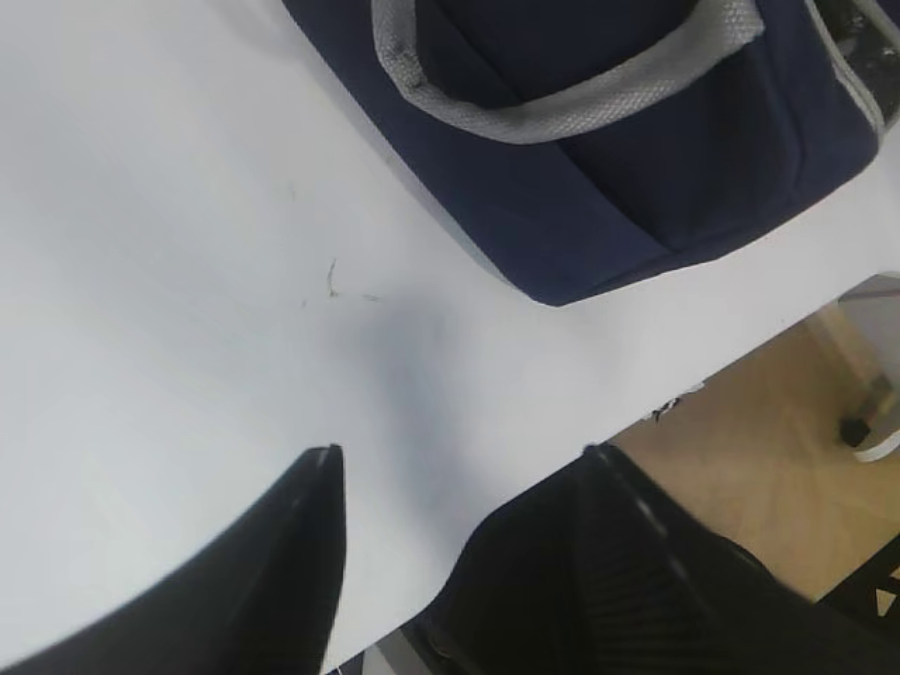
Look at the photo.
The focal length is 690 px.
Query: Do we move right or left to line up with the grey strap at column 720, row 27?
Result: right
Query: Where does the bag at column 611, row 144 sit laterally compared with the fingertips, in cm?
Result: right 5.4cm
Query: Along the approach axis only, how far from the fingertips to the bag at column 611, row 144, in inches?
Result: roughly 6.1in
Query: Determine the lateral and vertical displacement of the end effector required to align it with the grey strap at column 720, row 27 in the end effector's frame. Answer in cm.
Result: right 7.0cm, up 8.0cm
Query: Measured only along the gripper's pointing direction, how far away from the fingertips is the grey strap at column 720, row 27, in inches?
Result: roughly 4.2in
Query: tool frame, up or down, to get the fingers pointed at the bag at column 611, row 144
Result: up
